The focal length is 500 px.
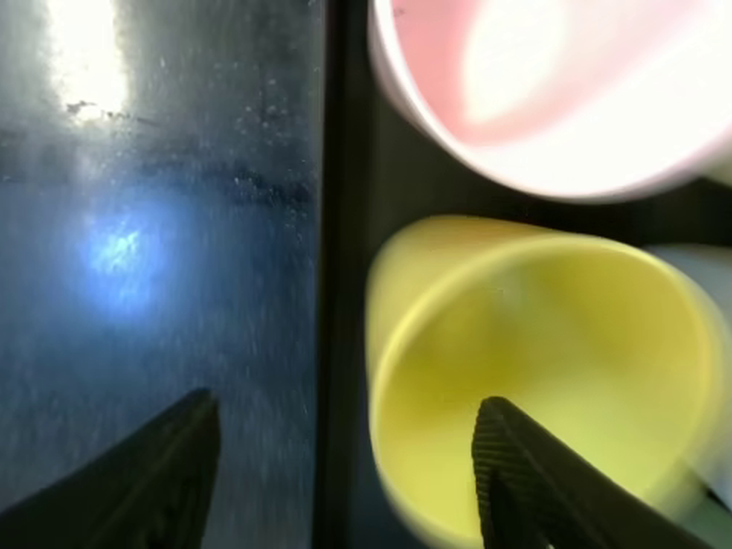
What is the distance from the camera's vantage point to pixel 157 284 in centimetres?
17.5

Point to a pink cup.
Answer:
(577,77)

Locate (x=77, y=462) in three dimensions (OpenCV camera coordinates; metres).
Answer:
(-0.116, 0.076, 0.187)

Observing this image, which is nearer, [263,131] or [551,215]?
[263,131]

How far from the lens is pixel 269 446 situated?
199 millimetres

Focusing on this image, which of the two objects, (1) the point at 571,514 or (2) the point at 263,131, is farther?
(2) the point at 263,131

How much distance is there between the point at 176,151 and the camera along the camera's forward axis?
16.4cm

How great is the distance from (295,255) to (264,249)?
1.1 cm

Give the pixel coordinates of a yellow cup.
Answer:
(532, 351)

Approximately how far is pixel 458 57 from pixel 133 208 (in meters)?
0.123

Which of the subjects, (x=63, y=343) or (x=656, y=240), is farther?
(x=656, y=240)

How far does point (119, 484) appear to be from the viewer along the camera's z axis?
0.208 feet

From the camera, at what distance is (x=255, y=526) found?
20.8 centimetres

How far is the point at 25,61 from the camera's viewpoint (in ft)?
0.486

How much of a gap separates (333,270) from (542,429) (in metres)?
0.113

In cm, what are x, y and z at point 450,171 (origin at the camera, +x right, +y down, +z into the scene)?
(3.0, -3.7, 18.3)

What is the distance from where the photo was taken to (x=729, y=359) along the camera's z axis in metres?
0.137

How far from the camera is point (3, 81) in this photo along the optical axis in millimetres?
149

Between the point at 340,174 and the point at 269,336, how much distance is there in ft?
0.219
